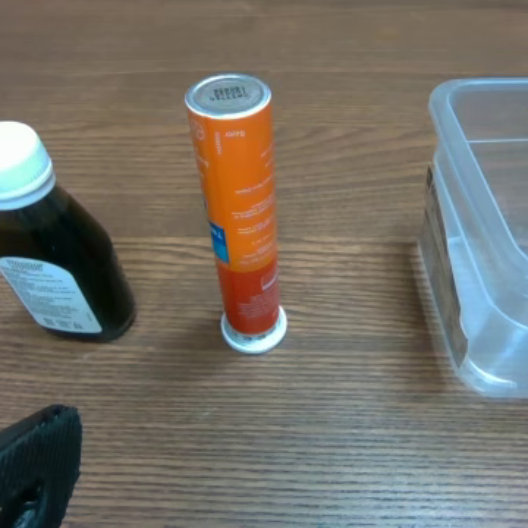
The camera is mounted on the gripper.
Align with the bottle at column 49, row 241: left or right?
Left
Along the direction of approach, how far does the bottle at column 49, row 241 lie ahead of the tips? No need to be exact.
Approx. 4 in
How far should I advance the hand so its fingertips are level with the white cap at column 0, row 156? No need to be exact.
Approx. 4 in
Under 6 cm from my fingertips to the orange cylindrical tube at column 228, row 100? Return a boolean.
False
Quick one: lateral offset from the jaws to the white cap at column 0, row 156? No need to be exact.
Left: 4 in
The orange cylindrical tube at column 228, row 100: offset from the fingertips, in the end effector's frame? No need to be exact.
Left: 1 in, up: 2 in, forward: 3 in
